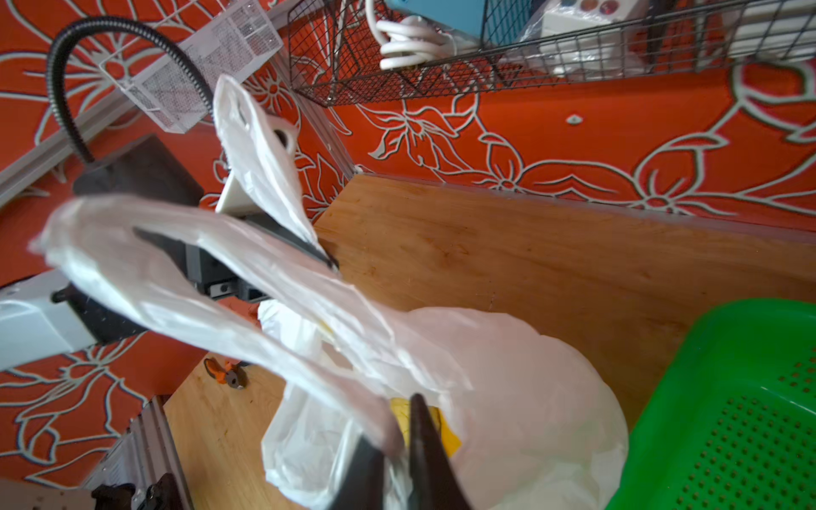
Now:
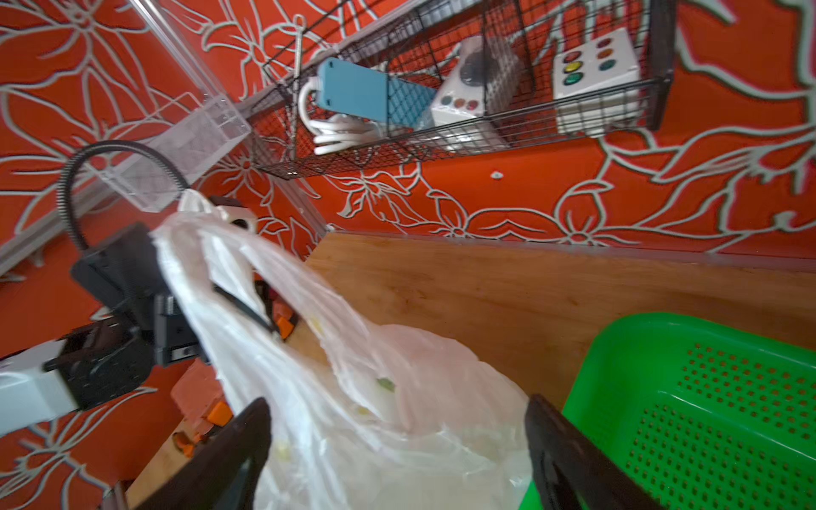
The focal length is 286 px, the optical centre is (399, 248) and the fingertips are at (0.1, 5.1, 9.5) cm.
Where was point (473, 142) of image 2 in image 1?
[594, 63]
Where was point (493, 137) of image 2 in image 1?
[627, 56]
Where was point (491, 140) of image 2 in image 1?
[625, 59]
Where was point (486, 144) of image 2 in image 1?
[616, 66]
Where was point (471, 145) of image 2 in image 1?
[592, 67]
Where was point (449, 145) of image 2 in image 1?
[556, 68]
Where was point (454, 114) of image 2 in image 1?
[580, 19]
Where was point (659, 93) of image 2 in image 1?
out of view
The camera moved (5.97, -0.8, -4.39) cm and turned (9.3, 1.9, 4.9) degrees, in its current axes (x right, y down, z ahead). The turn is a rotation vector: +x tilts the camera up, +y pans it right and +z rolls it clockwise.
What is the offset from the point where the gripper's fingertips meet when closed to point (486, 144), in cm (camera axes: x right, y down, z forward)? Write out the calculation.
Same point in image 1: (616, 66)
Lens distortion: small
With the camera's turn undone = (616, 66) rotated by (-9.3, -1.9, -4.9) degrees = (571, 114)
Shift in x = 571 − 486 = 85 px
Pixels from centre = 571 − 399 = 172 px
Depth = (focal length × move right − pixels from centre × move ahead) ÷ shift = (286 × 5.97 − 172 × (-4.39)) ÷ 85 = (1707.42 − (-755.08)) ÷ 85 = 2462.5 ÷ 85 = 29.0 cm
Right of the camera ≈ 8.9 cm
Down from the camera ≈ -9.8 cm
From the fingertips = (right, down, depth) − fingertips = (8.9, -9.8, 29.0) − (0.1, 5.1, 9.5) = (8.8, -14.9, 19.5) cm
Is that point where the fingertips would close? no
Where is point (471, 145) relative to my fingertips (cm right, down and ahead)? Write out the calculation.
Same point in image 1: (592, 67)
Lens distortion: small
With the camera's turn undone = (592, 67) rotated by (-9.3, -1.9, -4.9) degrees = (551, 116)
Shift in x = 551 − 471 = 80 px
Pixels from centre = 551 − 399 = 152 px
Depth = (focal length × move right − pixels from centre × move ahead) ÷ shift = (286 × 5.97 − 152 × (-4.39)) ÷ 80 = (1707.42 − (-667.28)) ÷ 80 = 2374.7 ÷ 80 = 29.7 cm
Right of the camera ≈ 7.5 cm
Down from the camera ≈ -10.0 cm
From the fingertips = (right, down, depth) − fingertips = (7.5, -10.0, 29.7) − (0.1, 5.1, 9.5) = (7.4, -15.1, 20.2) cm
Is that point where the fingertips would close? no
